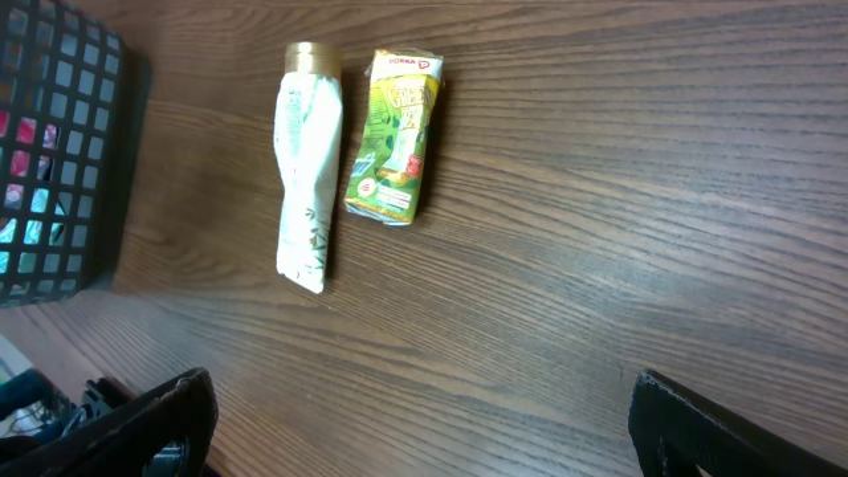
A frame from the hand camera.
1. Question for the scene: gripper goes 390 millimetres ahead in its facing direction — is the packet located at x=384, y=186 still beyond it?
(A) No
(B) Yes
A
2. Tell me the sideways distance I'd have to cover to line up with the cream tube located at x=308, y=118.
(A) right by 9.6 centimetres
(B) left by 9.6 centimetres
B
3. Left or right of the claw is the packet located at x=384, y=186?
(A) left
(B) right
A
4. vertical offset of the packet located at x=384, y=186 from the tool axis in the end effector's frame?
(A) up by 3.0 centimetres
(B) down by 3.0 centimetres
B
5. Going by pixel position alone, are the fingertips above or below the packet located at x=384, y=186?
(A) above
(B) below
B
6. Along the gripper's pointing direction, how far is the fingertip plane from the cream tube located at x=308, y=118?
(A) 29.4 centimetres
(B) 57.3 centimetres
A
